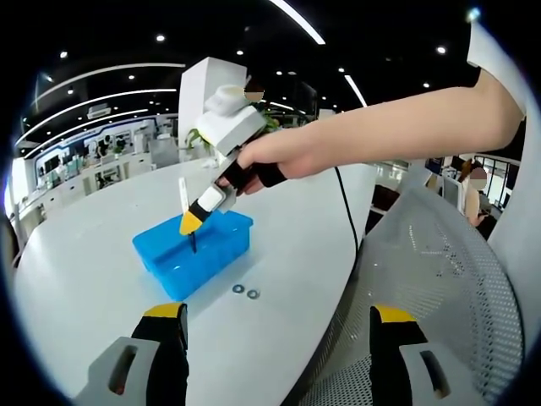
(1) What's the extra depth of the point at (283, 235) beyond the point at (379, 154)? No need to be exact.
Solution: The point at (283, 235) is 20 centimetres farther back.
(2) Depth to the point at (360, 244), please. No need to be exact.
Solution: Approximately 34 centimetres.
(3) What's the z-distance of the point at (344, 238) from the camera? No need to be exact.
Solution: About 35 centimetres.
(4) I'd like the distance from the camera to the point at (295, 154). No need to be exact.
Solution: About 17 centimetres from the camera.
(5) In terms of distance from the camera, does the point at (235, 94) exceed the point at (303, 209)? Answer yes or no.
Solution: no
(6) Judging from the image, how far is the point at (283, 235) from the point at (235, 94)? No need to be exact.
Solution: Around 26 centimetres, point to point.
